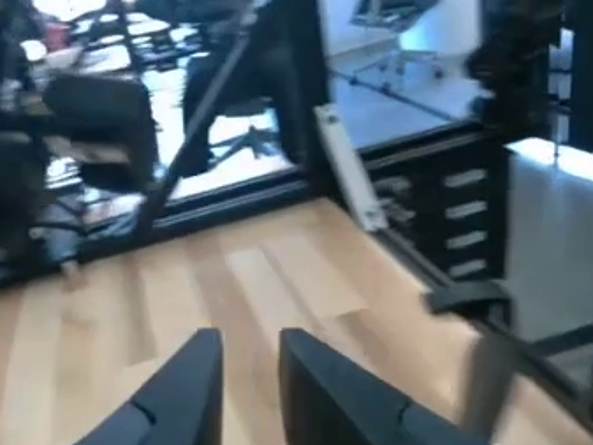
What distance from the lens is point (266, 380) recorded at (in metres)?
0.418

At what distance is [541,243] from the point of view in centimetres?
217.8

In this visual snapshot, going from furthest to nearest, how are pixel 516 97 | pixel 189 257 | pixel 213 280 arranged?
pixel 516 97, pixel 189 257, pixel 213 280

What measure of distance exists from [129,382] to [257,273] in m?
0.179

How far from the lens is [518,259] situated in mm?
2098

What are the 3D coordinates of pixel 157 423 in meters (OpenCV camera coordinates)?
(-0.016, 0.024, 0.065)

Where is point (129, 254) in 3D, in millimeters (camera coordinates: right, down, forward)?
(-195, 37, 645)

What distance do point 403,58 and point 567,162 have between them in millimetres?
1985

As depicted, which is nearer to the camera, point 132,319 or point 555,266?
point 132,319

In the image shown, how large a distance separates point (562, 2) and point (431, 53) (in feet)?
12.629

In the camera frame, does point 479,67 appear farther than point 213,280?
Yes

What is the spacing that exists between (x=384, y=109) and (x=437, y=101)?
1.010 ft

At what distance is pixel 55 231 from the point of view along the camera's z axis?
655 mm

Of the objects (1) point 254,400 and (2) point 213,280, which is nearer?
(1) point 254,400

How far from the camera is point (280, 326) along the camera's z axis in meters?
0.480

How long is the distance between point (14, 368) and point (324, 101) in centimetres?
43.0

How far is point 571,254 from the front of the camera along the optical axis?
6.858ft

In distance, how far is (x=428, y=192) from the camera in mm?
745

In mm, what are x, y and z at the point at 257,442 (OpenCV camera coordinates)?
(-25, 144, 365)

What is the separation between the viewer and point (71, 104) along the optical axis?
0.217 metres

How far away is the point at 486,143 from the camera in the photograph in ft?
2.443

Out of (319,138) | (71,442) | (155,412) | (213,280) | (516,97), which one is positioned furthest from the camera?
(516,97)

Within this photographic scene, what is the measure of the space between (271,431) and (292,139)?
0.401 m
